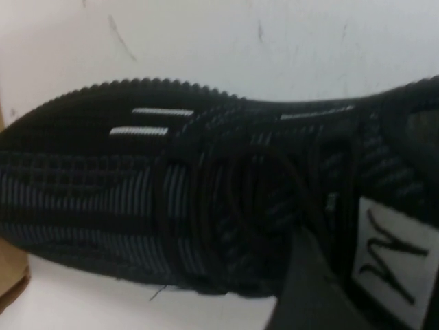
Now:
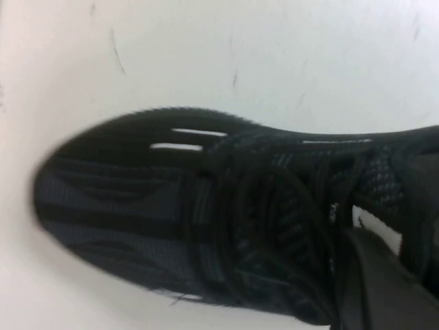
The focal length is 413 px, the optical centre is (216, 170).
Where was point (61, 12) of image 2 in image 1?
[49, 12]
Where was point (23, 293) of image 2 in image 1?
[106, 315]
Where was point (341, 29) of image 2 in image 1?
out of view
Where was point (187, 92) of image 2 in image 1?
[210, 60]
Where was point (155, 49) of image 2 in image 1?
[161, 21]
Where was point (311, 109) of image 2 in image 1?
[362, 35]
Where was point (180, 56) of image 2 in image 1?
[190, 20]
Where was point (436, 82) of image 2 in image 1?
out of view
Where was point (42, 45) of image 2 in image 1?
[42, 55]
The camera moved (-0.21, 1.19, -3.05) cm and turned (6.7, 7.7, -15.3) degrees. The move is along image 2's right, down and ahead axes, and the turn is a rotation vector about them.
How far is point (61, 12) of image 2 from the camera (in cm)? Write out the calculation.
Same point in image 1: (49, 12)
Lens distortion: small
With the camera's turn undone = (49, 12) rotated by (-6.7, -7.7, 15.3) degrees = (33, 12)
Disparity in x = 33 - 61 = -28 px
Pixels from centre = 33 - 216 = -183 px
Depth = (focal length * move right - pixels from centre * move ahead) / disparity = (413 * (-0.21) - (-183) * (-3.05)) / (-28) = (-86.73 - 558.15) / (-28) = -644.88 / (-28) = 23.0 cm
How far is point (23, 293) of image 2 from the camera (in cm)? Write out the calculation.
Same point in image 1: (106, 315)
Lens distortion: small
With the camera's turn undone = (106, 315) rotated by (-6.7, -7.7, 15.3) degrees = (-8, 335)
Disparity in y = 335 - 293 = 42 px
Pixels from centre = 335 - 170 = 165 px
Depth = (focal length * move down - pixels from centre * move ahead) / disparity = (413 * 1.19 - 165 * (-3.05)) / 42 = (491.47 - (-503.25)) / 42 = 994.72 / 42 = 23.7 cm
